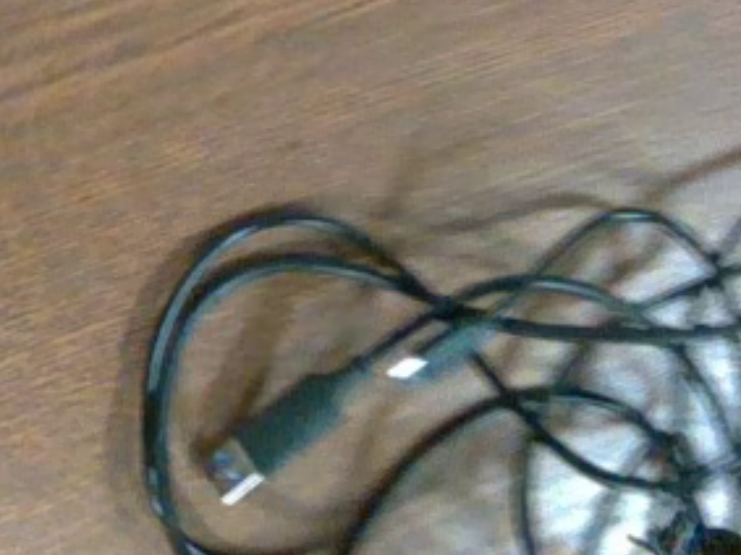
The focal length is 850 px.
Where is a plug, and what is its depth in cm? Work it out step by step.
Position in the image: (299, 417)
Edges: (215, 481), (364, 367)
Span in the image = sqrt((364 - 215)^2 + (481 - 367)^2) = 188 px
Actual span ≈ 4.9 cm
Distance = focal length * actual span / span in the image = 850 * 4.9 / 188 = 22.2 cm
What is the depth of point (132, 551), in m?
0.22
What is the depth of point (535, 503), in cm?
23.9
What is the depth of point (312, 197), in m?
0.22
